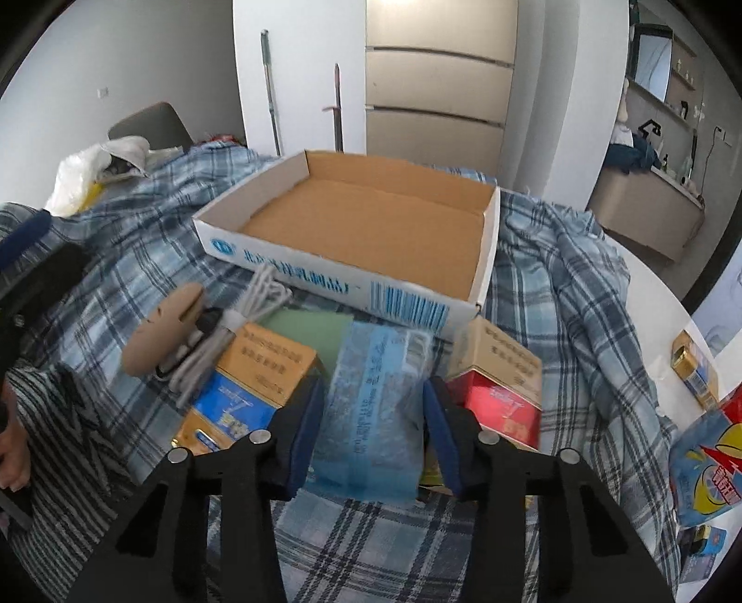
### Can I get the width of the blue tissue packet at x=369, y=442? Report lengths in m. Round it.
That'd be about 0.04 m.

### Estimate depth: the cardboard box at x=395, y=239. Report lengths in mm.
I'd estimate 250 mm.

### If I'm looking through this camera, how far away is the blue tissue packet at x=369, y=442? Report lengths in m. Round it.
Close to 0.10 m.

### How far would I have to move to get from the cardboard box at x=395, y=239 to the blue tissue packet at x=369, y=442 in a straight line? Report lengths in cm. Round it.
About 19 cm.

